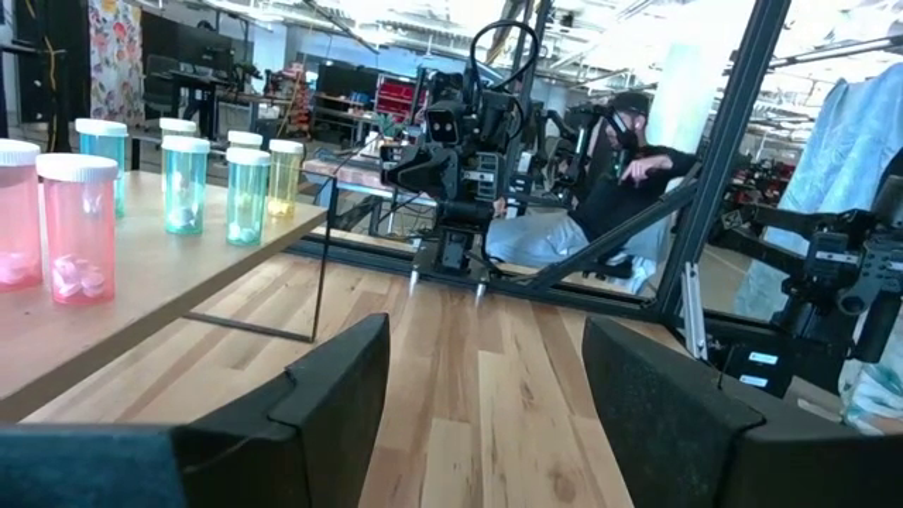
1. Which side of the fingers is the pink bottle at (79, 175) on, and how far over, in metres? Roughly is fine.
Looks like 0.16 m left.
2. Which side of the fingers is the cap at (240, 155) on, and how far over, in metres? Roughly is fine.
Looks like 0.15 m left.
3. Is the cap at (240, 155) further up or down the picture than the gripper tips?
In the picture, the cap at (240, 155) appears further up.
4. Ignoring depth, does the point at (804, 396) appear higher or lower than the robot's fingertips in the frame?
The point at (804, 396) is lower in the frame.
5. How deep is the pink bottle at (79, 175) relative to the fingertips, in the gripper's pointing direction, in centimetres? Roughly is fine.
That'd be 8 cm.
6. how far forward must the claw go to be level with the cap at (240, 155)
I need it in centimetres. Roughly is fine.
The cap at (240, 155) is 20 cm ahead.
